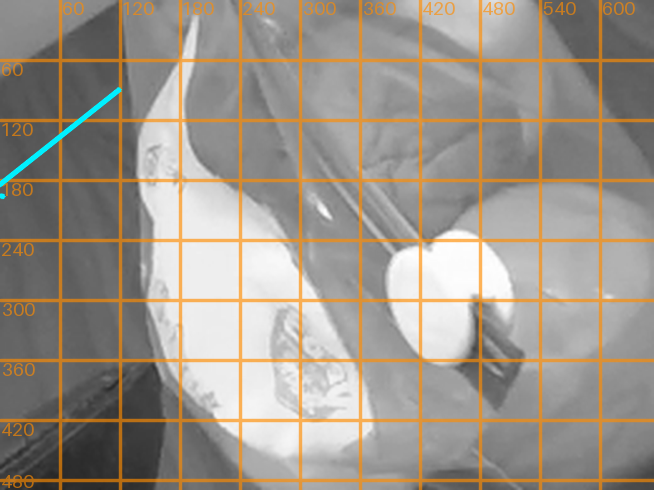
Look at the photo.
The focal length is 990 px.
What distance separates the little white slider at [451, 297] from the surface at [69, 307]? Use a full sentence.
The actual distance between the little white slider at [451, 297] and the surface at [69, 307] is close to 38.3 centimeters.

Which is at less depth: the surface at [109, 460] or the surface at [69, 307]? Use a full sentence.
Between the surface at [109, 460] and the surface at [69, 307], the one that comes first in depth is the surface at [109, 460].

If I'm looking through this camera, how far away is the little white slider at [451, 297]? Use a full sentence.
The picture puts the little white slider at [451, 297] at a depth of 12.5 centimeters.

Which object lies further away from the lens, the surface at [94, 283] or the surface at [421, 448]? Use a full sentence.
Of the surface at [94, 283] and the surface at [421, 448], the one farther from the camera is the surface at [94, 283].

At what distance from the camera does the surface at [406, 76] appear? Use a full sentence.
The distance from the camera to the surface at [406, 76] is 24.3 centimeters.

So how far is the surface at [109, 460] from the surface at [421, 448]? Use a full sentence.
Between the surface at [109, 460] and the surface at [421, 448], the distance is 5.6 centimeters.

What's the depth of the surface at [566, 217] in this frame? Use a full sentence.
The surface at [566, 217] sits 21.7 centimeters from the camera.

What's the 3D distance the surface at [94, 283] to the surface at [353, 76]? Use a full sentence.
From the surface at [94, 283] to the surface at [353, 76] it is 27.4 centimeters.

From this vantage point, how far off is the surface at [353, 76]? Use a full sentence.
The depth of the surface at [353, 76] is 24.1 centimeters.

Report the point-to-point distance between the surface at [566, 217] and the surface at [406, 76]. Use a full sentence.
As the crow flies, the surface at [566, 217] to the surface at [406, 76] is 5.5 centimeters.

